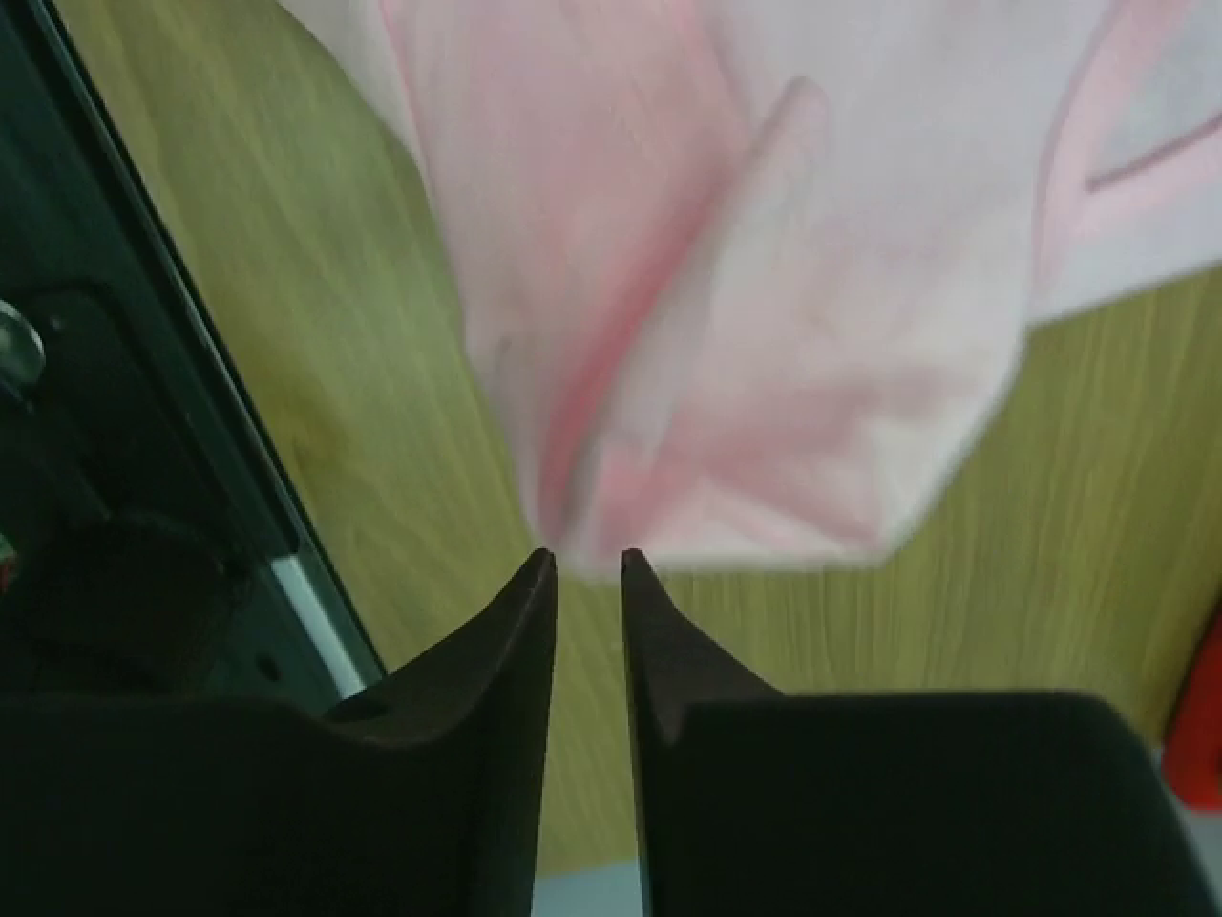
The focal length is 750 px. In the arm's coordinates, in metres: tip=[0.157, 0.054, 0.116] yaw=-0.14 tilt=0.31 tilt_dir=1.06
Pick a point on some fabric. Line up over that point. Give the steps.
Fabric: pixel (760, 239)
Going straight down, the gripper lands at: (560, 367)
Error right in the picture ~ 0.059 m
Error up in the picture ~ 0.034 m
Picture right, in the arm's axes = (cos(yaw), sin(yaw)) = (cos(-0.14), sin(-0.14)) = (0.990, -0.140)
Picture up, in the arm's axes = (-sin(yaw), cos(yaw)) = (0.140, 0.990)
Move = error right * picture right + error up * picture up = 0.059 * (0.990, -0.140) + 0.034 * (0.140, 0.990) = (0.063, 0.025) m
Goal = tip + move = (0.157, 0.054) + (0.063, 0.025) = (0.220, 0.079) m
Distance to move = sqrt(0.063**2 + 0.025**2) = 0.068 m
Lined up before the move (within 0.02 m)? 0.068 >= 0.02, so no
